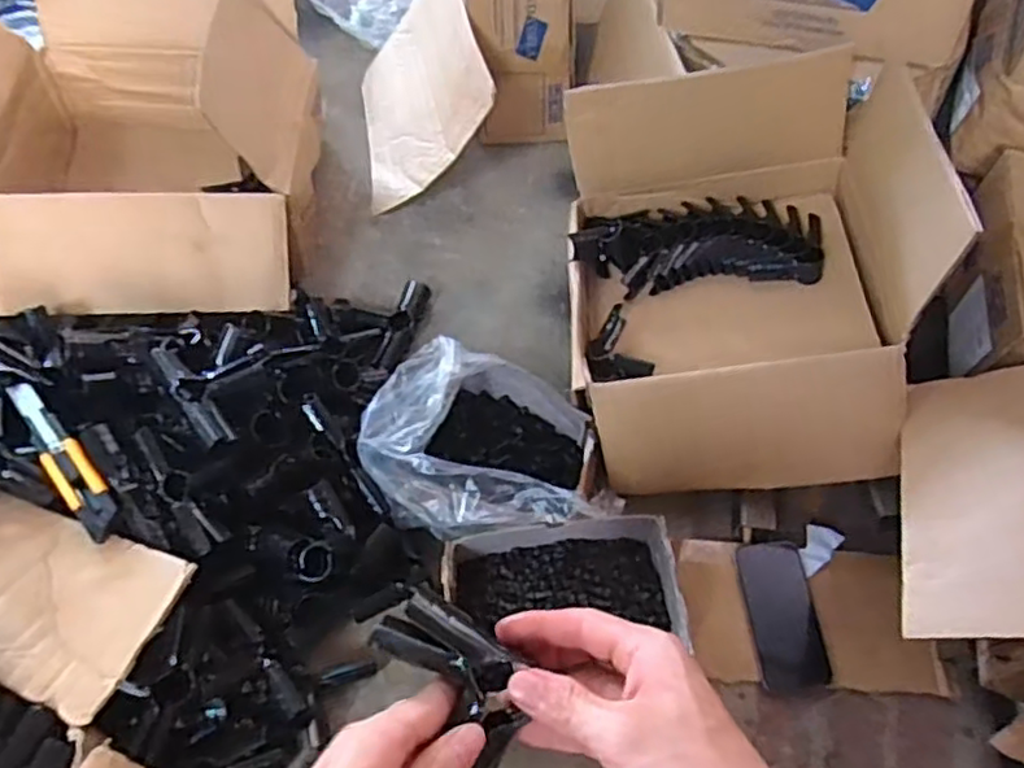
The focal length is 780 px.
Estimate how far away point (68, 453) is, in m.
0.701
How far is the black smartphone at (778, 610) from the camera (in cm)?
79.5
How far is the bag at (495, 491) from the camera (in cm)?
80.1
